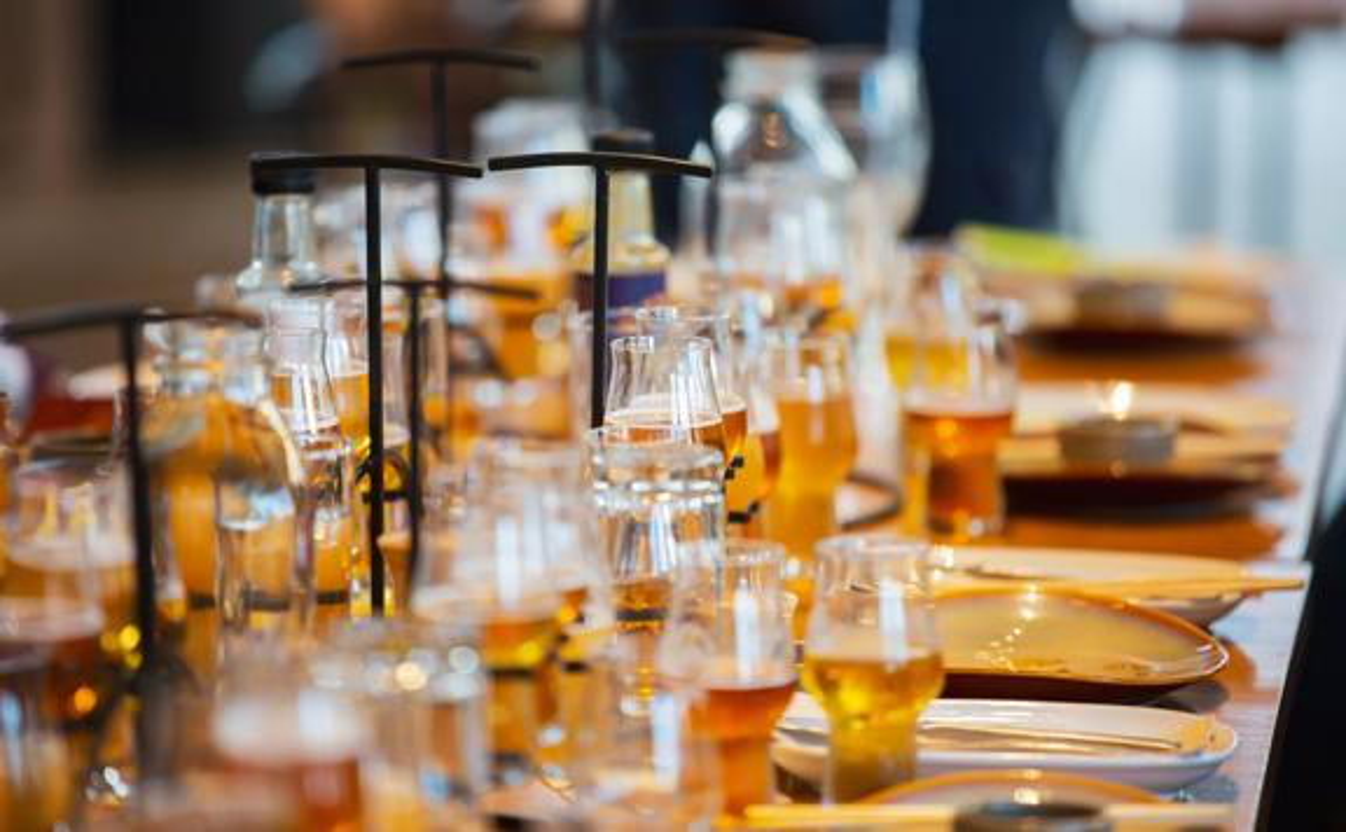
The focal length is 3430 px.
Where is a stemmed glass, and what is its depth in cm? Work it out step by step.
Location: (508, 601)
Opposite edges: (505, 484), (512, 781)
Span in the image = sqrt((512 - 505)^2 + (781 - 484)^2) = 297 px
Actual span ≈ 13.3 cm
Depth = focal length * actual span / span in the image = 3430 * 13.3 / 297 = 153.6 cm
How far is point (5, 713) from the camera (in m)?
1.559
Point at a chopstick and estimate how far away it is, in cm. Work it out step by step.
Location: (1139, 585)
Opposite edges: (947, 571), (1302, 585)
Span in the image = sqrt((1302 - 947)^2 + (585 - 571)^2) = 355 px
Actual span ≈ 20.0 cm
Depth = focal length * actual span / span in the image = 3430 * 20.0 / 355 = 193.2 cm
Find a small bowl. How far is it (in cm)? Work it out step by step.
Location: (1118, 440)
Opposite edges: (1057, 442), (1176, 440)
Span in the image = sqrt((1176 - 1057)^2 + (442 - 440)^2) = 119 px
Actual span ≈ 8.3 cm
Depth = focal length * actual span / span in the image = 3430 * 8.3 / 119 = 239.2 cm
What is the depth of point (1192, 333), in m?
3.144
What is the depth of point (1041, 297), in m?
3.248
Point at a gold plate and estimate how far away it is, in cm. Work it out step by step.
Location: (1066, 646)
Opposite edges: (940, 636), (1227, 660)
Span in the image = sqrt((1227 - 940)^2 + (660 - 636)^2) = 288 px
Actual span ≈ 15.6 cm
Depth = focal length * actual span / span in the image = 3430 * 15.6 / 288 = 185.8 cm
